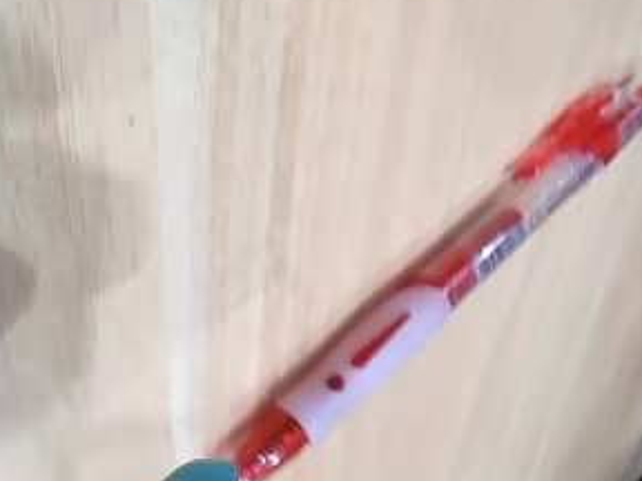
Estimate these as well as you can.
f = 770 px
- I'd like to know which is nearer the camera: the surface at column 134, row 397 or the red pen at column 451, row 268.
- The surface at column 134, row 397.
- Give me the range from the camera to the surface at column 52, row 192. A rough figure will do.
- 14 centimetres.
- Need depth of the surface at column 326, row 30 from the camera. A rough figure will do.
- 18 centimetres.
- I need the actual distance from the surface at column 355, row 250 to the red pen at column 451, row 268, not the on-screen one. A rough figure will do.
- 4 centimetres.
